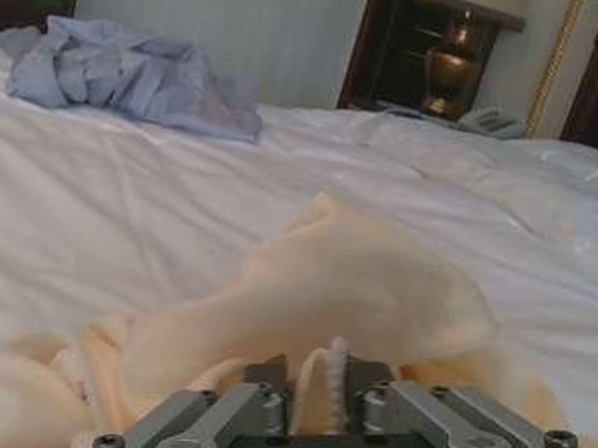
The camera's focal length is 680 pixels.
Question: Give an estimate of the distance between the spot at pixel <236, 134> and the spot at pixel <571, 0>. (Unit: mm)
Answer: Approx. 1852 mm

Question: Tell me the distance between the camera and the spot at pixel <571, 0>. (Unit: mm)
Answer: Approx. 2432 mm

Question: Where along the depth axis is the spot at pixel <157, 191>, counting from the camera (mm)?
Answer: Approx. 665 mm

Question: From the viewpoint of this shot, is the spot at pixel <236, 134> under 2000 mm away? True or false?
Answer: True

